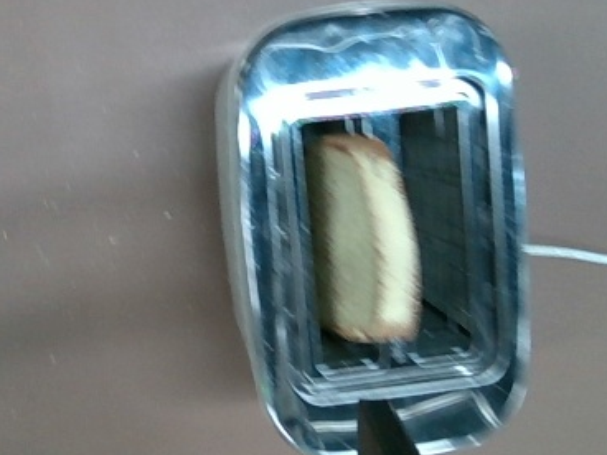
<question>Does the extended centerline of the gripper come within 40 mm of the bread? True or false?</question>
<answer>false</answer>
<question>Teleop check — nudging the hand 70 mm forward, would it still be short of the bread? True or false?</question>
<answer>true</answer>
